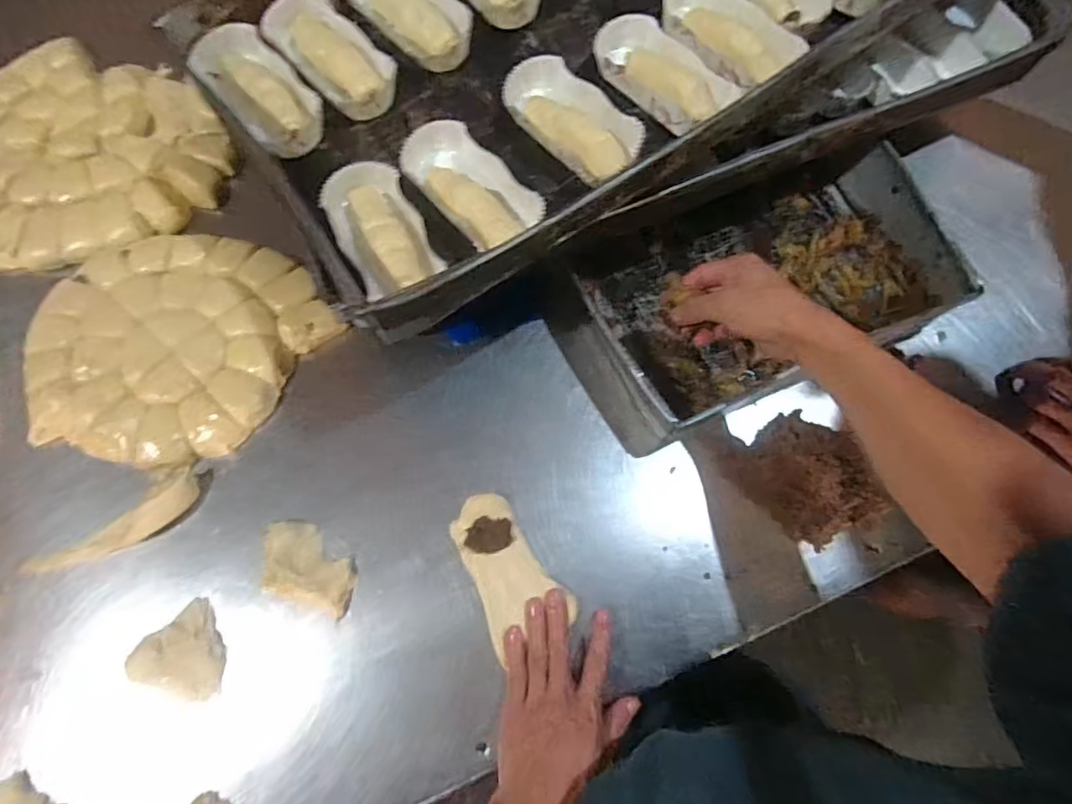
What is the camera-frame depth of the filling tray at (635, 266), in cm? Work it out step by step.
Edge pixels: (570, 368), (930, 208)
True span across the view ≈ 41.6 cm
Span in the image = √((930 − 570)² + (368 − 208)²) = 394 px
Focal length ≈ 560 px
Depth = focal length × true span / span in the image = 560 × 41.6 / 394 = 59.1 cm
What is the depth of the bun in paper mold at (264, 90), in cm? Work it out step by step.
Edge pixels: (207, 32), (313, 149)
True span across the view ≈ 14.2 cm
Span in the image = √((313 − 207)² + (149 − 32)²) = 158 px
Depth = focal length × true span / span in the image = 560 × 14.2 / 158 = 50.3 cm
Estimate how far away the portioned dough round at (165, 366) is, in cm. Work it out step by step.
Edge pixels: (28, 327), (346, 327)
True span across the view ≈ 32.1 cm
Span in the image = 346 − 28 = 318 px
Depth = focal length × true span / span in the image = 560 × 32.1 / 318 = 56.5 cm
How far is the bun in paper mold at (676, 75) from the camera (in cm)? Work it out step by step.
Edge pixels: (603, 25), (714, 115)
True span across the view ≈ 12.7 cm
Span in the image = √((714 − 603)² + (115 − 25)²) = 143 px
Depth = focal length × true span / span in the image = 560 × 12.7 / 143 = 49.7 cm
